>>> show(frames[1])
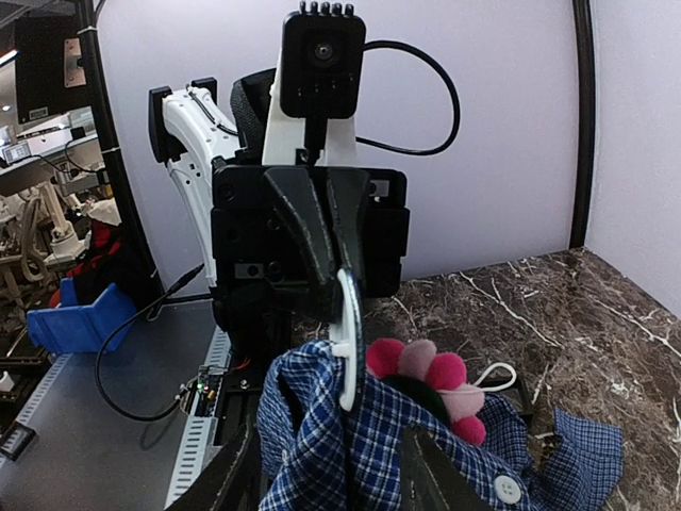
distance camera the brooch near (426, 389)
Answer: 5.3 inches
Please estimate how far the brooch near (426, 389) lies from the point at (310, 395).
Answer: 2.1 inches
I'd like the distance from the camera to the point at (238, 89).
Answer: 9.4 inches
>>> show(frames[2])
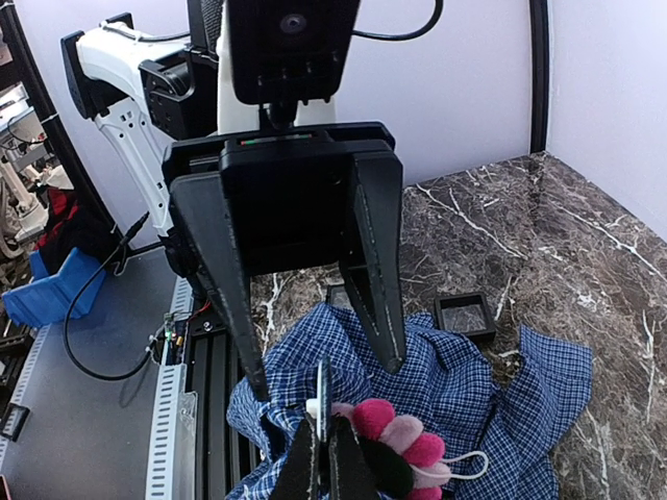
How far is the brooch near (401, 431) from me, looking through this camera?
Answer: 5.3 inches
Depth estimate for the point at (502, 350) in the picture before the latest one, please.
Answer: 19.9 inches
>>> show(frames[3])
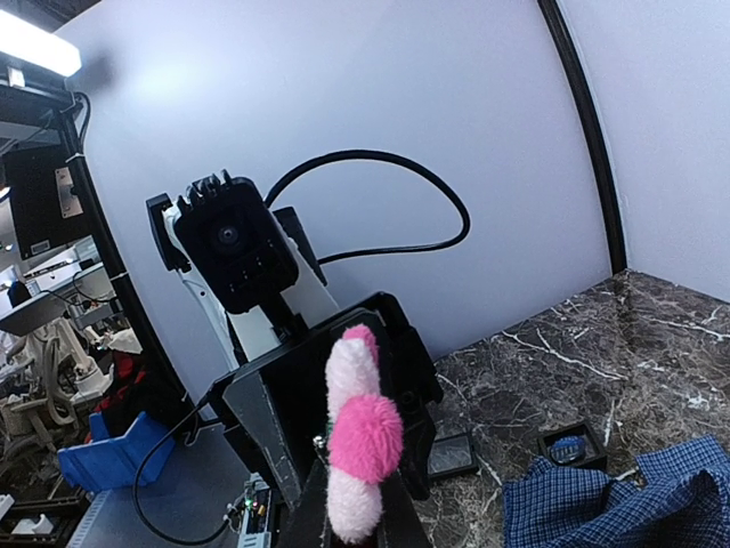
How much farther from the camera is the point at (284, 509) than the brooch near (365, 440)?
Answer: 15.5 inches
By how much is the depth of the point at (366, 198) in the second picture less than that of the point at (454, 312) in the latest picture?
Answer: 24.8 inches
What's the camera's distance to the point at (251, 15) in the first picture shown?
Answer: 21.4 inches
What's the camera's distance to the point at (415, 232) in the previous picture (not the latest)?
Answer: 23.1 inches
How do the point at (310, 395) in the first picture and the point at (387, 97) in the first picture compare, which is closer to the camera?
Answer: the point at (310, 395) in the first picture
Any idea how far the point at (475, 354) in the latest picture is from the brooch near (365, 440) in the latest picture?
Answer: 26.0 inches
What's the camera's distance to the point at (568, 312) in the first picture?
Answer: 21.6 inches
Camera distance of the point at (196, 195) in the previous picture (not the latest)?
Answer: 4.7 inches
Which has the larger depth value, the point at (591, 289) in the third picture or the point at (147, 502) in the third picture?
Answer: the point at (591, 289) in the third picture
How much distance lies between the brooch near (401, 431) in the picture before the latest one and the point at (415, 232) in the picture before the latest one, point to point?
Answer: 19.0 inches
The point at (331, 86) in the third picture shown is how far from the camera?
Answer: 25.3 inches
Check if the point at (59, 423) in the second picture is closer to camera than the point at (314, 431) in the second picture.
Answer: no
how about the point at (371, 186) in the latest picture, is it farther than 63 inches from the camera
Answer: no
